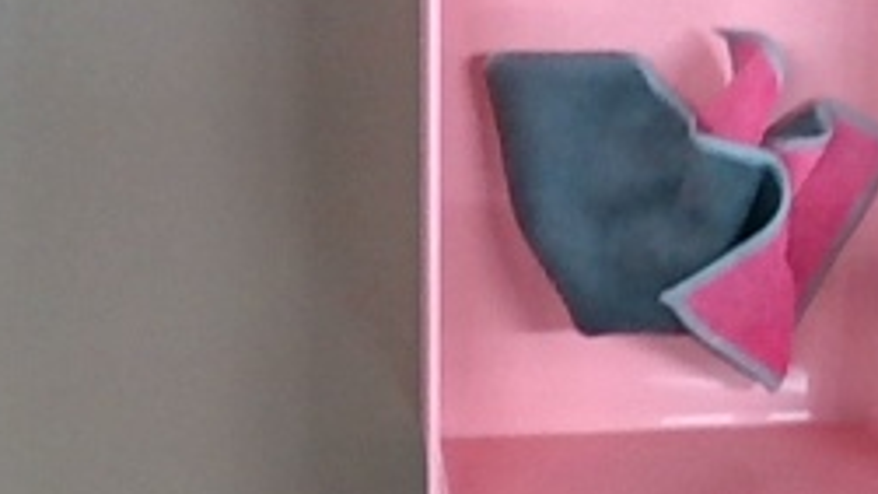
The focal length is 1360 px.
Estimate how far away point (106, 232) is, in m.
0.609
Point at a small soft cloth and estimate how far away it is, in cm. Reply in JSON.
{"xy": [704, 222], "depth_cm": 56.7}
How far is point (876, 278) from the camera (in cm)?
63.3
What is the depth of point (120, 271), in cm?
61.3
